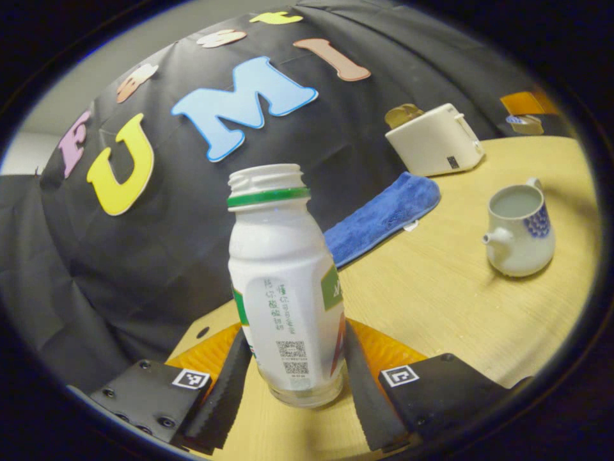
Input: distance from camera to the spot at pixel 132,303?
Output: The depth is 54.2 centimeters.
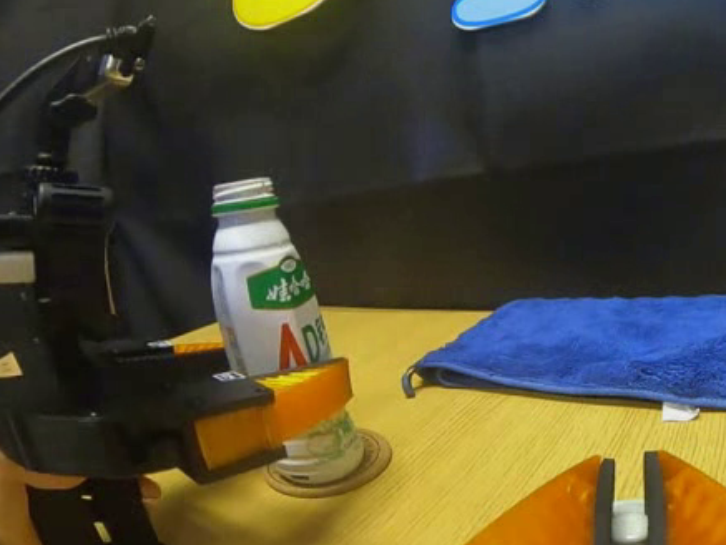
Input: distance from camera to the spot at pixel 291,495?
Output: The depth is 29.1 centimeters.
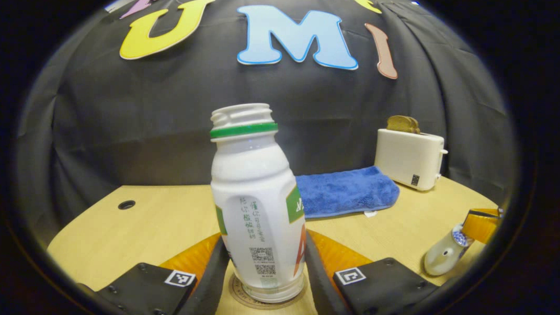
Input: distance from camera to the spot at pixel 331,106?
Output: The depth is 44.4 centimeters.
